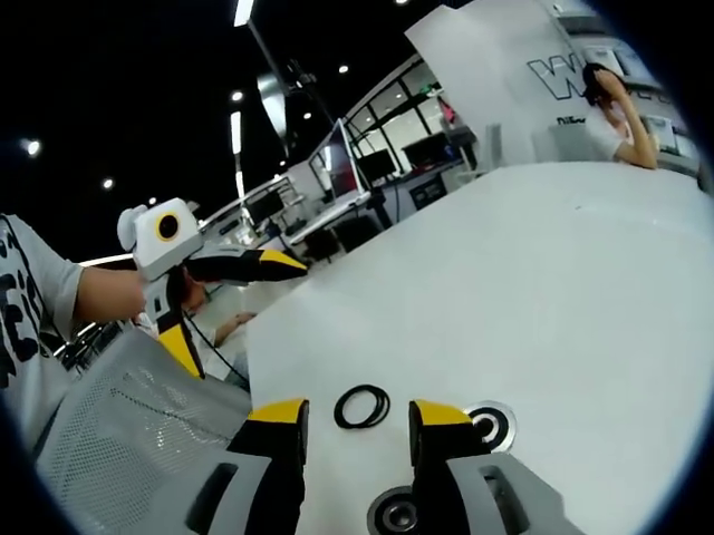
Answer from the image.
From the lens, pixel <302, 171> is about 4.5 meters away.
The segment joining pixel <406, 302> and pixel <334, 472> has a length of 0.2 meters.
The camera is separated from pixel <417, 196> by 2.0 meters.
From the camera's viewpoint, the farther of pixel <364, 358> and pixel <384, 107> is pixel <384, 107>.
